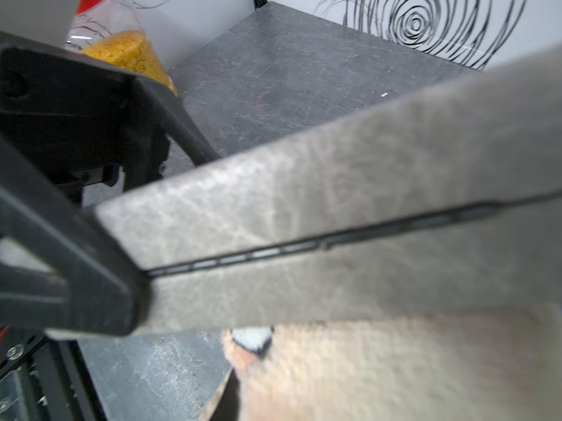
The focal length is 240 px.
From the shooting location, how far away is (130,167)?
0.125 metres

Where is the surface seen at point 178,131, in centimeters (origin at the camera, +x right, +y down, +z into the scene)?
(-4.9, -3.6, 11.1)

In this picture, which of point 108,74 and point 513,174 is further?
point 108,74

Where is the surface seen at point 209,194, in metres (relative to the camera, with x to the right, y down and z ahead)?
(-0.014, -0.003, 0.045)

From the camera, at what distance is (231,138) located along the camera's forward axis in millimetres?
416

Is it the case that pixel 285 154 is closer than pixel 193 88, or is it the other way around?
pixel 285 154

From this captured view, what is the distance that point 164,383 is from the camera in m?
0.256

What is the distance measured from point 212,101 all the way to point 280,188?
49.2 centimetres

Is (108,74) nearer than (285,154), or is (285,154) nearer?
(285,154)

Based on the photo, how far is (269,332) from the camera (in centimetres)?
6.2

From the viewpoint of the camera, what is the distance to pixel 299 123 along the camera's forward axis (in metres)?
0.412

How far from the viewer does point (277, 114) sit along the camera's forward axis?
1.409ft

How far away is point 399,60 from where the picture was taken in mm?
456

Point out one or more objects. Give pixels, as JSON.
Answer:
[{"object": "beige fleecy cloth", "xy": [399, 365]}]

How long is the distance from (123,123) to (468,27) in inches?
22.60

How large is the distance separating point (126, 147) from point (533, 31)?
1.903 feet

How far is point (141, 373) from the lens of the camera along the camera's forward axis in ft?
0.864
